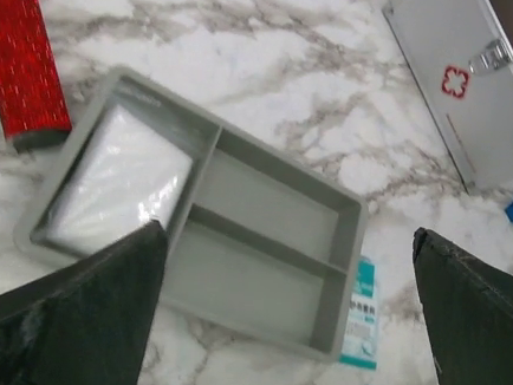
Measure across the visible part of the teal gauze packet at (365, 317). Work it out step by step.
Actual span ≈ 8.3 cm
Endpoints: (357, 366), (374, 273)
Span in the image = √((374 - 357)² + (366 - 273)²) = 95 px
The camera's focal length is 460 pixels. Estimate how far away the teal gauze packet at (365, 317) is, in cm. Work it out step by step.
Distance = focal length × actual span / span in the image = 460 × 8.3 / 95 = 40.2 cm
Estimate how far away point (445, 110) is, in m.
0.540
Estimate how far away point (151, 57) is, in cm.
38.0
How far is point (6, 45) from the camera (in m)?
0.288
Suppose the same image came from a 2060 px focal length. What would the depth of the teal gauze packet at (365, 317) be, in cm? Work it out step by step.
Distance = focal length × actual span / span in the image = 2060 × 8.3 / 95 = 180.0 cm
